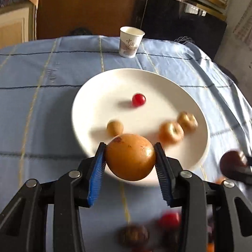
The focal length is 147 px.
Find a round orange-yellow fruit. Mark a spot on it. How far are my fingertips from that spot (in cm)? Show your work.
Where the fingertips would meet: pixel (129, 149), depth ≈ 13.1 cm
Round orange-yellow fruit: pixel (131, 160), depth ≈ 9.8 cm
Forward = object depth - fingertip depth = 9.8 - 13.1 = -3.3 cm
Right of the fingertips ≈ 0.1 cm
Down from the fingertips ≈ -0.1 cm
Distance = sqrt(forward^2 + right^2 + down^2) = sqrt((-3.3)^2 + 0.1^2 + (-0.1)^2) = 3.3 cm
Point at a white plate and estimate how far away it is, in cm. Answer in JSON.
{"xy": [108, 87], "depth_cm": 30.5}
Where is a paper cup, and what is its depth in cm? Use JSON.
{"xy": [131, 42], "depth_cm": 39.3}
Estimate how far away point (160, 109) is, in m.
0.316
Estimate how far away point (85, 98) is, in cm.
25.8
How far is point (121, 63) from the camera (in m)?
0.409
